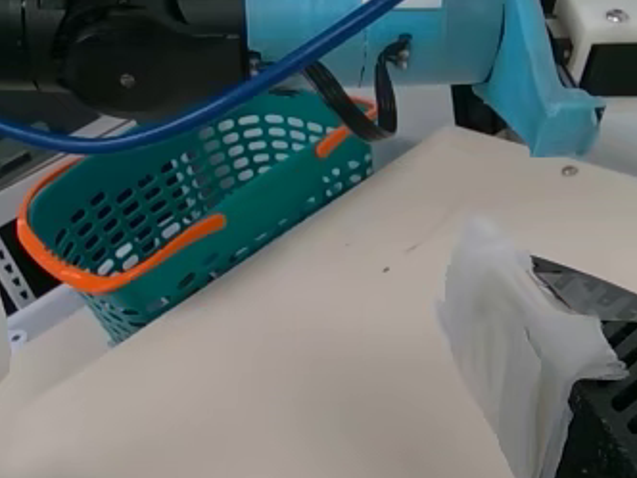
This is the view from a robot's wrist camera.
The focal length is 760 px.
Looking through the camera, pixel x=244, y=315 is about 67.1 cm away.
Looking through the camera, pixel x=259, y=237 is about 74.8 cm away.
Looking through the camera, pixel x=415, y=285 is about 65.1 cm away.
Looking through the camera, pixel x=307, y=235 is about 74.6 cm away.
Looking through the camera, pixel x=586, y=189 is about 70.1 cm away.
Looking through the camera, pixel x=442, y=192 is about 74.8 cm away.
